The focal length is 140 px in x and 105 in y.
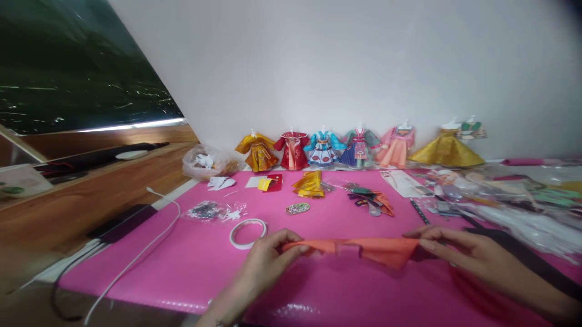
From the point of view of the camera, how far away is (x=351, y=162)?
64.0 centimetres

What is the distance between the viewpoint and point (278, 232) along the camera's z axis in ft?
0.74

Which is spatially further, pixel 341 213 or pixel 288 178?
pixel 288 178

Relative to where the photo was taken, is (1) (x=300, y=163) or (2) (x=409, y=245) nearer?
(2) (x=409, y=245)

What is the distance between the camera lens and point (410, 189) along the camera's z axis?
49.2 centimetres

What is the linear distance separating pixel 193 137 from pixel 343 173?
78.8 centimetres

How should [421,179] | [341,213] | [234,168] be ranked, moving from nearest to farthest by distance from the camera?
1. [341,213]
2. [421,179]
3. [234,168]

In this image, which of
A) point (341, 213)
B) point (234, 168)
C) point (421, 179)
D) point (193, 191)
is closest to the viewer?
point (341, 213)

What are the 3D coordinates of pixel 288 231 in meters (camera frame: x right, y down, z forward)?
(-0.013, 0.143, 0.231)

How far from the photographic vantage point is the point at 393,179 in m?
0.56

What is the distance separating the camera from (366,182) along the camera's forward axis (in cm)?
55.4

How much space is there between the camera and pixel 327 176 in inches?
23.94

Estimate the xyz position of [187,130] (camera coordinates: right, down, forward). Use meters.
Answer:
(-0.557, -0.238, 0.725)

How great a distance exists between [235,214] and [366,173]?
1.822 feet

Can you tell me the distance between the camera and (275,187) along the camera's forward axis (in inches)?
22.54

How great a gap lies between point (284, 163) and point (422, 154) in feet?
1.87

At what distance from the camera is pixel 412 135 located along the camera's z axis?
21.46 inches

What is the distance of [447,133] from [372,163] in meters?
0.29

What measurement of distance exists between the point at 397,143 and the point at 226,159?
2.455 feet

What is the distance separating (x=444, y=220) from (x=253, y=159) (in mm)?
696

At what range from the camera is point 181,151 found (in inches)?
26.35

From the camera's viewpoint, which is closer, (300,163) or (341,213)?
(341,213)

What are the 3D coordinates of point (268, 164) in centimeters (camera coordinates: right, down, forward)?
(-13.1, -0.8, 68.7)
